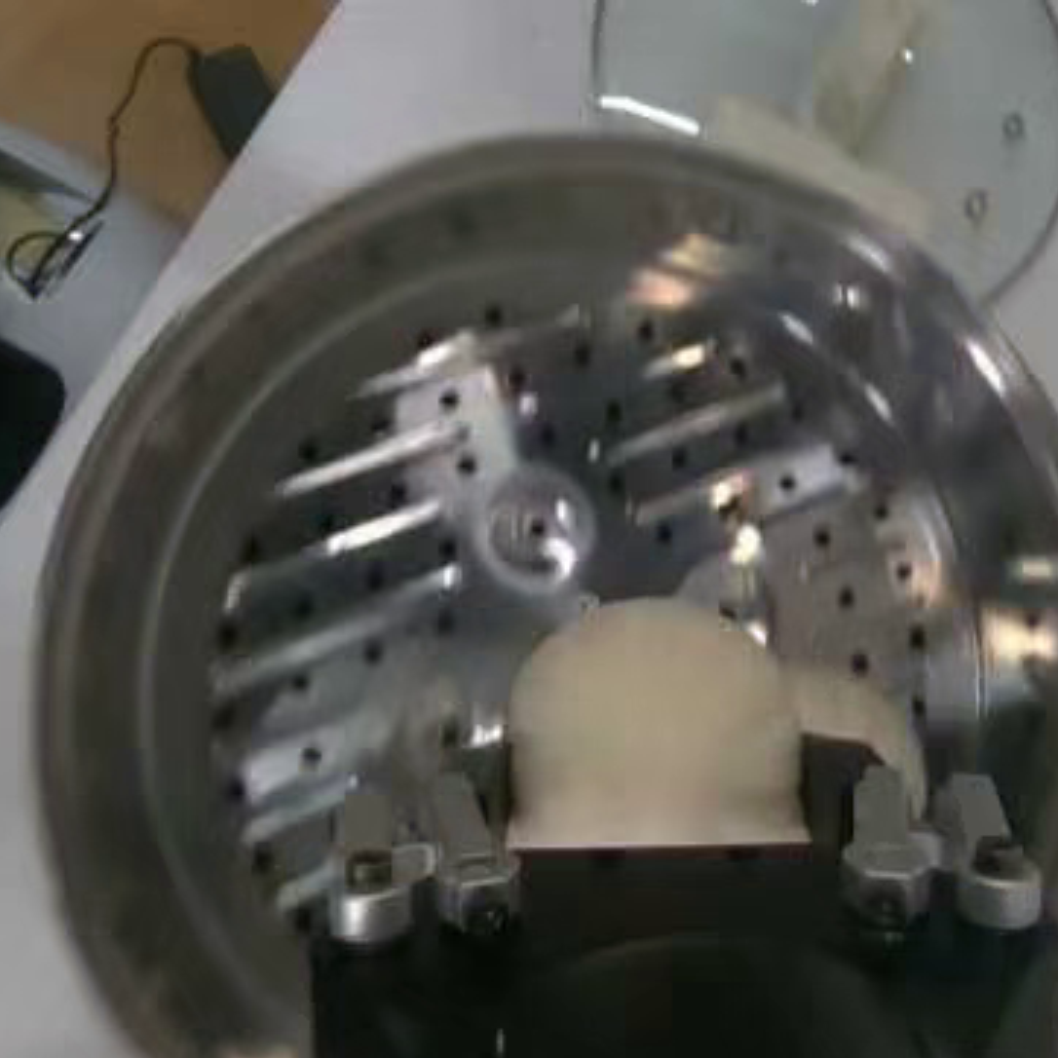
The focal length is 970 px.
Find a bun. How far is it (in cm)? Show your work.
Location: (653, 720)
Opposite edges: (510, 724), (797, 719)
Apparent size = √((797 − 510)² + (724 − 719)²) = 287 px
Real size ≈ 6.8 cm
Distance = focal length × real size ÷ apparent size = 970 × 6.8 ÷ 287 = 23.0 cm
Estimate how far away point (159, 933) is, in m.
0.262
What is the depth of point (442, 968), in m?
0.140
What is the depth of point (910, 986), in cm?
13.8
